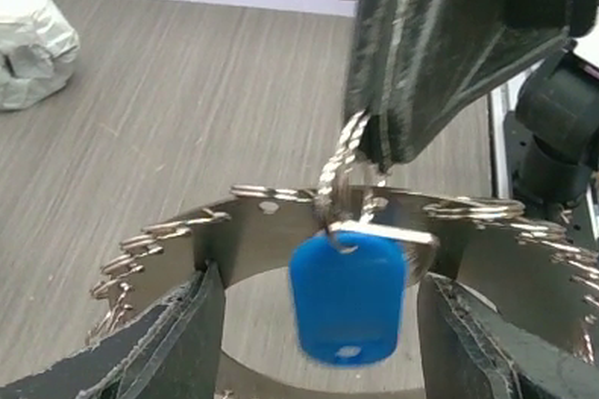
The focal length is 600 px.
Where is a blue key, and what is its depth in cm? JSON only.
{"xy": [348, 284], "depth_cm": 12.0}
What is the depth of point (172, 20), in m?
0.725
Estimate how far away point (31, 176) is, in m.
0.564
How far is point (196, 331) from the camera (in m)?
0.115
